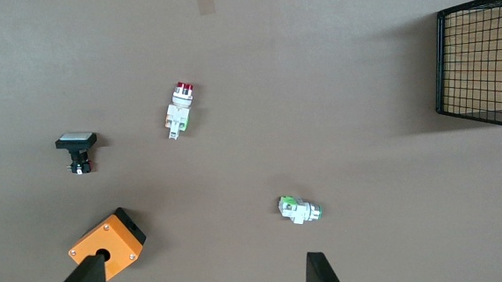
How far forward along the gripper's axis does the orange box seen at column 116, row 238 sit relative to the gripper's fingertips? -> About 320 mm
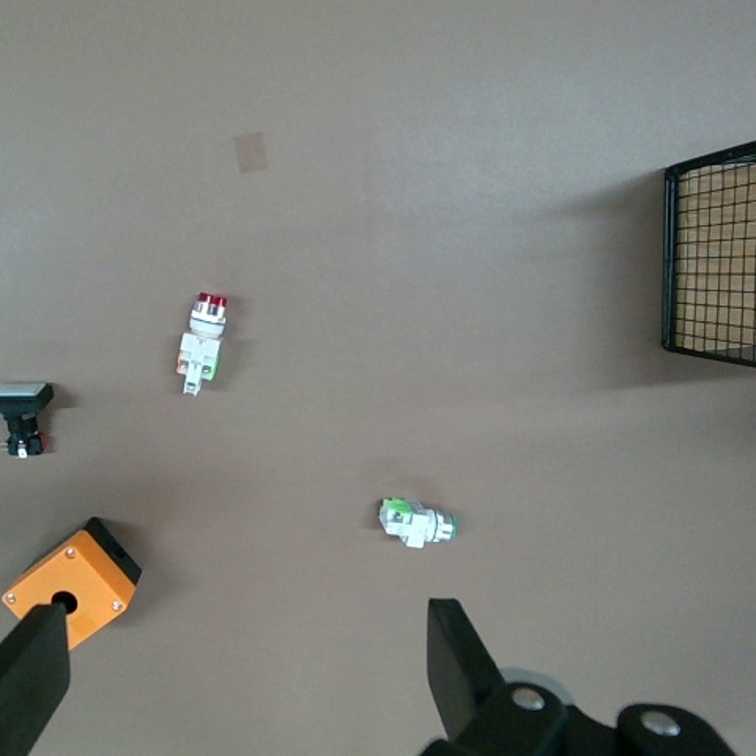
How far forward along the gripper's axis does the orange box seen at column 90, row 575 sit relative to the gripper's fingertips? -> About 320 mm
